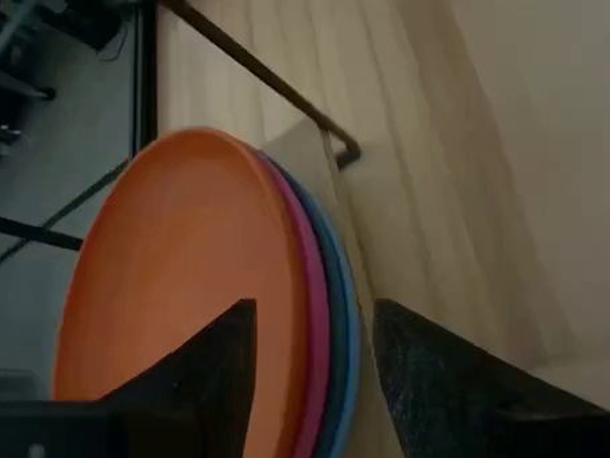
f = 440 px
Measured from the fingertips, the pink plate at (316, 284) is 3.9 centimeters away.
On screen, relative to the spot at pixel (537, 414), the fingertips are higher.
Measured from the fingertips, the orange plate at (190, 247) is 13.9 centimeters away.
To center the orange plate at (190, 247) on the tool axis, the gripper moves 6.0 centimeters to the left and 2.5 centimeters down.
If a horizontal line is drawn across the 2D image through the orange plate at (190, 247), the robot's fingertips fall below it.
